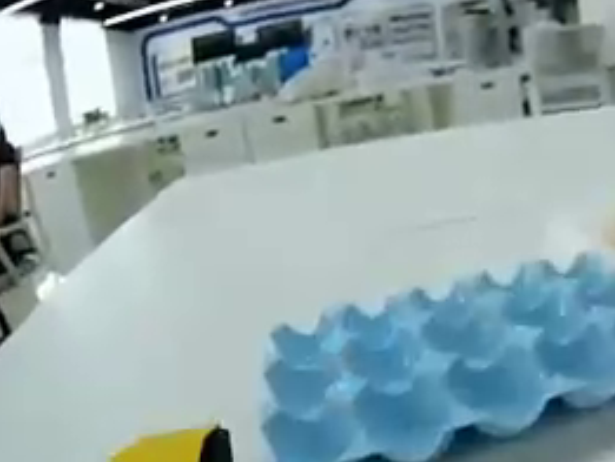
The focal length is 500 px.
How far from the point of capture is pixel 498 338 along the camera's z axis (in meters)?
0.255

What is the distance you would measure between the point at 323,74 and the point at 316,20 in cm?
314.1

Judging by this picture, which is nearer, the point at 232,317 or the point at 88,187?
the point at 232,317

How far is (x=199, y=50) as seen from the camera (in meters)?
5.958

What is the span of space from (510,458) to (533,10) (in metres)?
6.012

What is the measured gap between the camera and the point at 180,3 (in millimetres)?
6128

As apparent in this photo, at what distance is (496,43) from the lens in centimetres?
330.5

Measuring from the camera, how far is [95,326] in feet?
1.617

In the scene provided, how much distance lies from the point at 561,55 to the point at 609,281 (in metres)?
3.048

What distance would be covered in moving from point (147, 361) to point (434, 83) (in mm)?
2761

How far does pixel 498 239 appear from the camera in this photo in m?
0.474

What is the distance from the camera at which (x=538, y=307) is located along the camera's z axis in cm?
27.8

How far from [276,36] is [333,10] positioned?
30.89 inches

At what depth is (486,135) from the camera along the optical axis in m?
1.005

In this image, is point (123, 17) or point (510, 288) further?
point (123, 17)

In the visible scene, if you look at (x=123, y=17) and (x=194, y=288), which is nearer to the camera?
(x=194, y=288)

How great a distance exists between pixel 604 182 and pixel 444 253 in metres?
0.269

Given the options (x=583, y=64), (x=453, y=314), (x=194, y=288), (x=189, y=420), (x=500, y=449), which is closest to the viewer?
(x=500, y=449)

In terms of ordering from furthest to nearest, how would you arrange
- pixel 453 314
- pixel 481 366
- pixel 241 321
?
pixel 241 321 → pixel 453 314 → pixel 481 366

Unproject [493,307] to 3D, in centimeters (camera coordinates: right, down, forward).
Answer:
(10.9, 4.7, 28.1)

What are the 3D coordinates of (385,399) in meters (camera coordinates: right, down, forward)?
(0.035, 0.084, 0.241)

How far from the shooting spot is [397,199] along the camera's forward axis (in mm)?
681

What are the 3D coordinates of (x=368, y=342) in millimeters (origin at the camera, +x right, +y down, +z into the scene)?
(34, 66, 293)
